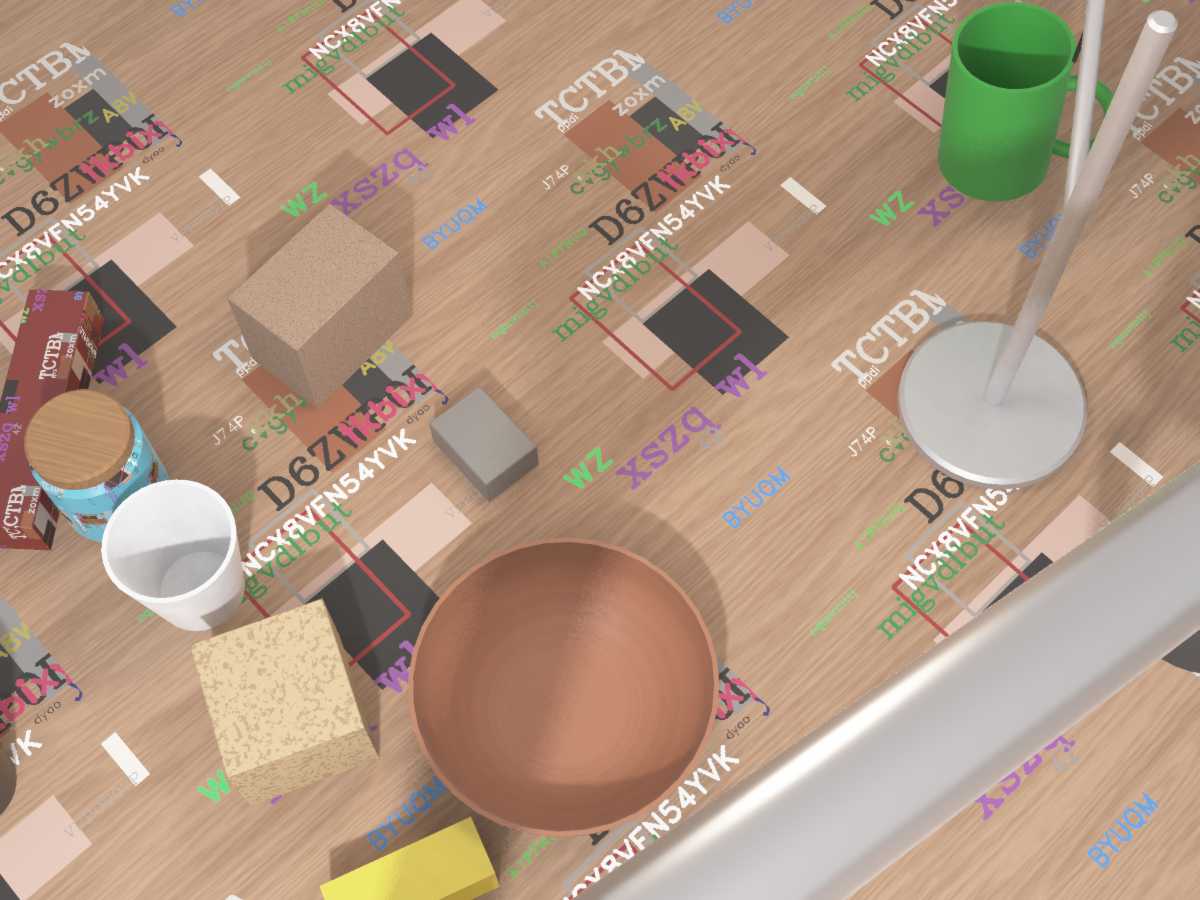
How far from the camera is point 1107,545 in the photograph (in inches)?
21.92

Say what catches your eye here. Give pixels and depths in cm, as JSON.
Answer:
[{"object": "mug", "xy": [1004, 123], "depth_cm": 100.4}, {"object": "bowl", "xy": [563, 687], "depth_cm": 100.5}]

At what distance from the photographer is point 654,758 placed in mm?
973

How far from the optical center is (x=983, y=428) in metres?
1.075

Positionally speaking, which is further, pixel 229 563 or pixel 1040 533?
pixel 1040 533

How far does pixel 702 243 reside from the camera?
3.816 feet

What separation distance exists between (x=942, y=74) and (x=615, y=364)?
1.207ft

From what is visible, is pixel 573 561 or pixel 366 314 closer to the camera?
pixel 573 561

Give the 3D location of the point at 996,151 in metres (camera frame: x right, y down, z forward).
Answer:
(0.261, -0.196, 1.029)

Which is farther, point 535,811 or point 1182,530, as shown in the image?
point 535,811

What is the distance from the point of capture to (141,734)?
99.8cm

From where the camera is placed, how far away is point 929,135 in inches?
47.47

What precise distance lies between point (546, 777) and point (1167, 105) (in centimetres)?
71.1

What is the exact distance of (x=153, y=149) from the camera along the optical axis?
1207 millimetres

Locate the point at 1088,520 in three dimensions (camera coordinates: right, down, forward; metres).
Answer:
(0.331, 0.048, 1.059)

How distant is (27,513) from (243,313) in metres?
0.192

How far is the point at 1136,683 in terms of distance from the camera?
1.007 metres

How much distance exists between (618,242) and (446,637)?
0.342m
